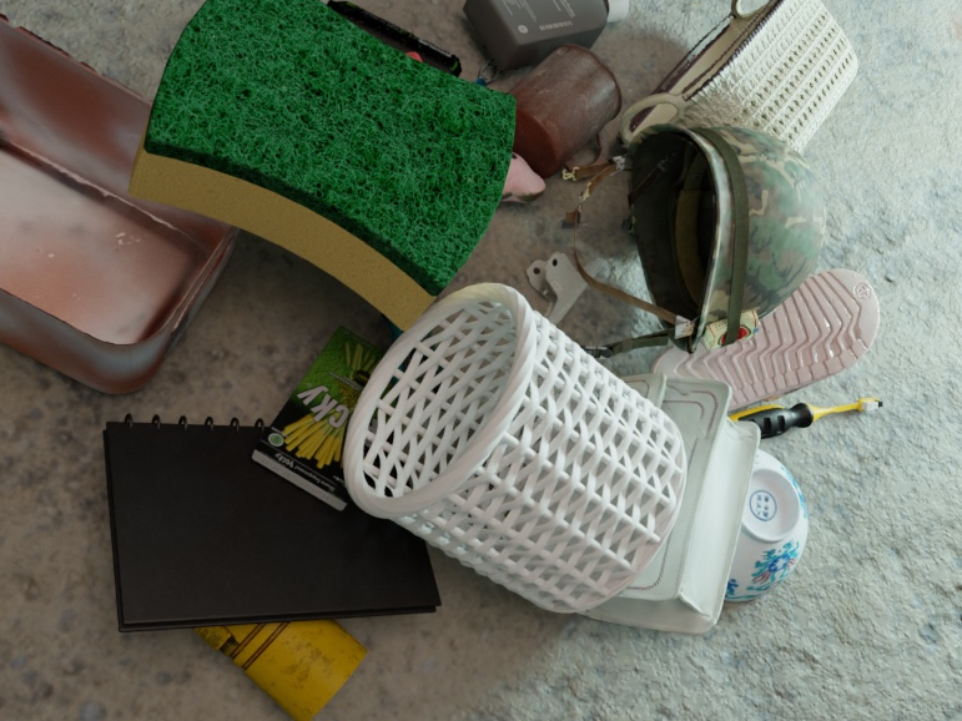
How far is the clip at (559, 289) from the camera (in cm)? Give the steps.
Opposite edges: (534, 260), (563, 318)
Actual size across the view ≈ 6.0 cm
Size in the image = √((563 - 534)² + (318 - 260)²) = 65 px
Focal length ≈ 1140 px
Distance from the camera = focal length × actual size / size in the image = 1140 × 6.0 / 65 = 105.2 cm
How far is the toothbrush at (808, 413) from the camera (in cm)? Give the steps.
Opposite edges: (730, 417), (882, 404)
Actual size across the view ≈ 14.6 cm
Size in the image = √((882 - 730)² + (417 - 404)²) = 153 px
Distance from the camera = focal length × actual size / size in the image = 1140 × 14.6 / 153 = 108.8 cm
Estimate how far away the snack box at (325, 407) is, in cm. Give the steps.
Opposite edges: (378, 347), (296, 486)
Actual size across the view ≈ 12.9 cm
Size in the image = √((378 - 296)² + (486 - 347)²) = 161 px
Distance from the camera = focal length × actual size / size in the image = 1140 × 12.9 / 161 = 91.3 cm
